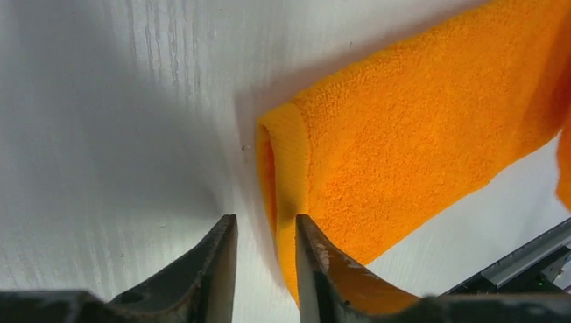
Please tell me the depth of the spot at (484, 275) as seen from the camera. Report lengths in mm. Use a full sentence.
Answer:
Along the camera's viewing axis, the spot at (484, 275) is 385 millimetres out.
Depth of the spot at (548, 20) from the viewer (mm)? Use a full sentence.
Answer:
The spot at (548, 20) is at a depth of 206 millimetres.
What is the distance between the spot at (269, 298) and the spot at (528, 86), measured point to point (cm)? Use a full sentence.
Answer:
The segment joining the spot at (269, 298) and the spot at (528, 86) has a length of 19.3 centimetres.
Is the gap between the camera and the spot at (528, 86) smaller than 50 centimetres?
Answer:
yes
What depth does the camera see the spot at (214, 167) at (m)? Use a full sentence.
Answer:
The z-distance from the camera to the spot at (214, 167) is 0.139 metres.
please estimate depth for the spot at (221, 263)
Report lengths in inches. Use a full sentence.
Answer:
The spot at (221, 263) is at a depth of 3.8 inches.
